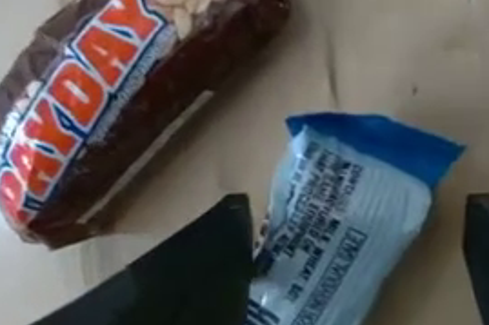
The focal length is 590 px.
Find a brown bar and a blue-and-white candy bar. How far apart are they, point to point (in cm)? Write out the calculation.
Brown bar: pixel (124, 84), depth ≈ 11.4 cm
Blue-and-white candy bar: pixel (331, 260), depth ≈ 10.0 cm
Offset in the image plane ≈ 5.0 cm
Depth offset = 11.4 − 10.0 = 1.4 cm
Total distance = √(offset in the image plane² + depth offset²) = √(5.0² + 1.4²) = 5.2 cm
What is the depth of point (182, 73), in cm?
11.4
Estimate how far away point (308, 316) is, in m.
0.101
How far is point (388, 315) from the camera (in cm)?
11.5
